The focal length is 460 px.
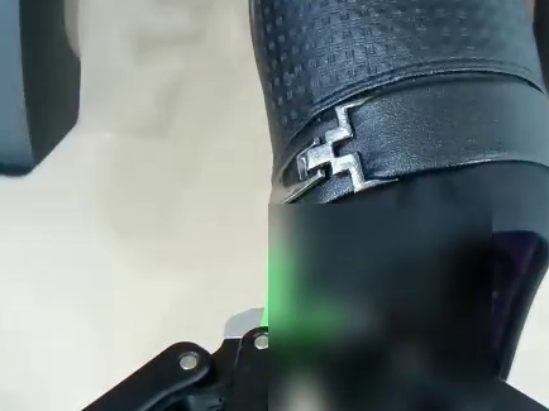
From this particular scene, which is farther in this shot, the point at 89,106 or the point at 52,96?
the point at 89,106

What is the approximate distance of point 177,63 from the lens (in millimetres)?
267

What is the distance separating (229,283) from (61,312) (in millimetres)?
138

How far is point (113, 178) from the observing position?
291mm

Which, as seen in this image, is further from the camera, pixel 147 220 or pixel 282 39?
pixel 147 220

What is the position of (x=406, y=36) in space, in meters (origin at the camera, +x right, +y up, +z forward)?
(0.032, 0.040, 0.102)

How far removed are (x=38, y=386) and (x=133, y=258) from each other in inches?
6.91

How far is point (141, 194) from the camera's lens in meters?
0.296

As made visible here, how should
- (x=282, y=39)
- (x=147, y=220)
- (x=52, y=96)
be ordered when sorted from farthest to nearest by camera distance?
(x=147, y=220), (x=52, y=96), (x=282, y=39)

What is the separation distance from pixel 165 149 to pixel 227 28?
0.085 metres

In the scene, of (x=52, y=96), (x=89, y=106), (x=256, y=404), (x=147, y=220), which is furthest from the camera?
(x=147, y=220)

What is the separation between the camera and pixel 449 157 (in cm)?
9.6

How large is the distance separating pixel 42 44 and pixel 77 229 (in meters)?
0.138

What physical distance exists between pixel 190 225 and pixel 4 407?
0.945ft

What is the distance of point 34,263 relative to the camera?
12.27 inches

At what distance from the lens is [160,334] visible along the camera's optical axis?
33.5 centimetres

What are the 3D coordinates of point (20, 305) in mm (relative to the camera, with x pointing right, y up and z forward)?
(-203, -82, 324)

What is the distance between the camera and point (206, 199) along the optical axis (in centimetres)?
29.8

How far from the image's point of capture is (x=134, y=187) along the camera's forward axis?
29.4 centimetres

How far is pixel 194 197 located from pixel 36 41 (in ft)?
0.463

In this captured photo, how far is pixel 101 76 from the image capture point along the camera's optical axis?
0.878ft

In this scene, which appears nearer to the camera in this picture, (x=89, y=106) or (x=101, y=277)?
(x=89, y=106)

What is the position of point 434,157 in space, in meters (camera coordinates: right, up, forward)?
(0.035, 0.010, 0.097)
